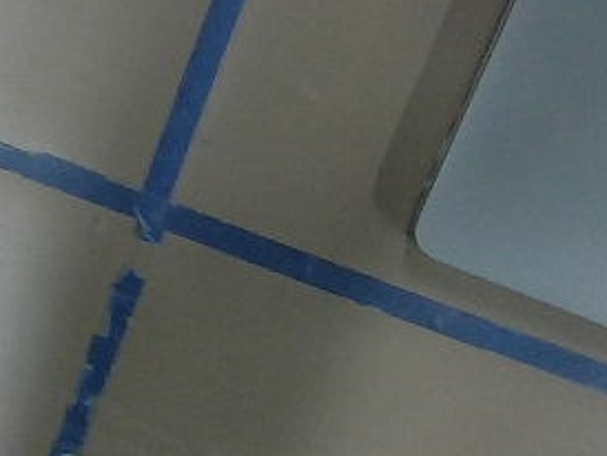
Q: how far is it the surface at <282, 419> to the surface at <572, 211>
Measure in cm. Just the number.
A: 11.9
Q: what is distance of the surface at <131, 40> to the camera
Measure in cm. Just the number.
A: 32.5
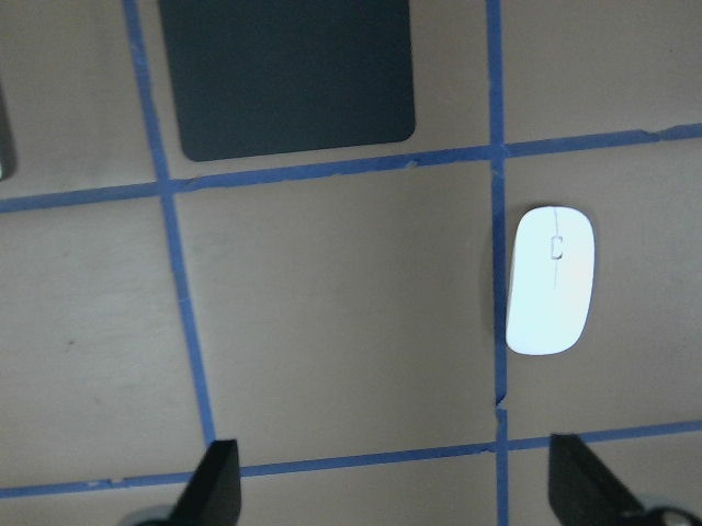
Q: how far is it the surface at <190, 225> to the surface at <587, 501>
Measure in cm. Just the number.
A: 31.8
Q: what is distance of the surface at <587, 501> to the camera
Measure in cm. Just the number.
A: 12.0
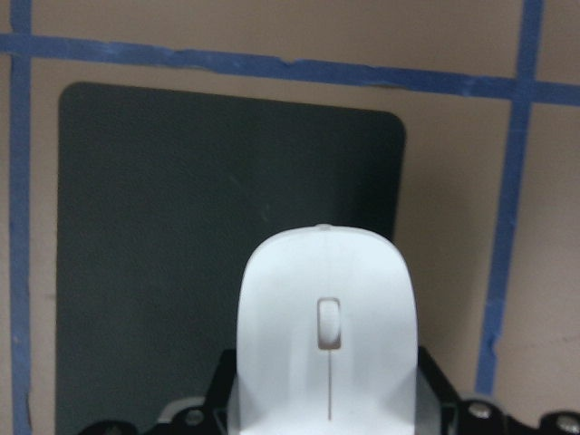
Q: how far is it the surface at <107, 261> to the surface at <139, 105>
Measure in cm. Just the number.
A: 7.7
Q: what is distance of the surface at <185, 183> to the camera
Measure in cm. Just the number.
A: 20.2
